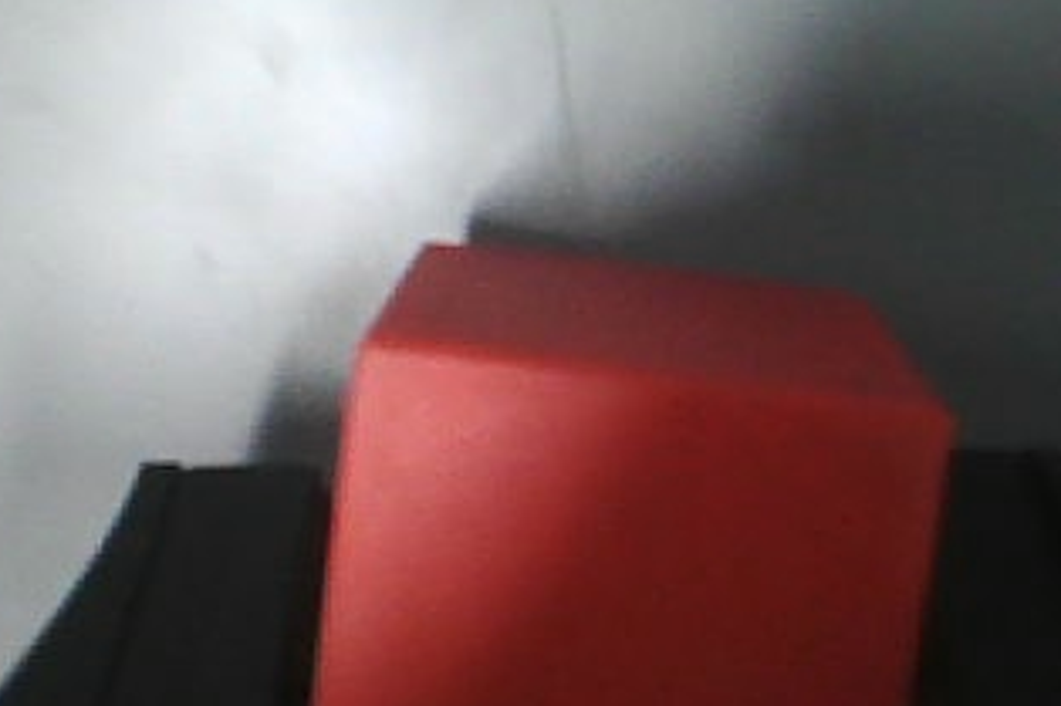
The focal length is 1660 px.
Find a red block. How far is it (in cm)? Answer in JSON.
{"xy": [640, 498], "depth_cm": 9.4}
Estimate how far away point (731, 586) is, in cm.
9.4
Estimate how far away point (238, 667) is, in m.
0.089
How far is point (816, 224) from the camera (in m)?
0.132
